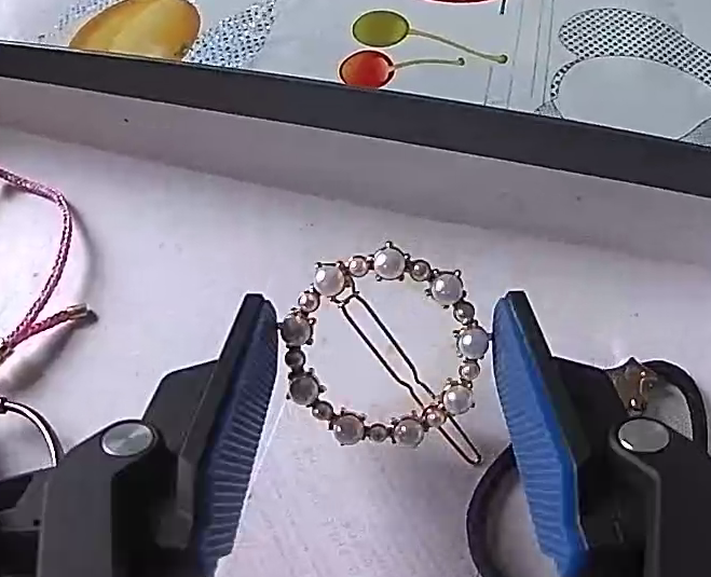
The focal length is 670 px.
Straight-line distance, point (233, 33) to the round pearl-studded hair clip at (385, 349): 0.126 metres.
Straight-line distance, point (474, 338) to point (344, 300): 0.028 metres.
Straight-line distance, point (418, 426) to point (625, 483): 0.059 metres.
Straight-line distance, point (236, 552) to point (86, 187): 0.110 metres.
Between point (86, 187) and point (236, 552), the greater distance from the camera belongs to point (86, 187).
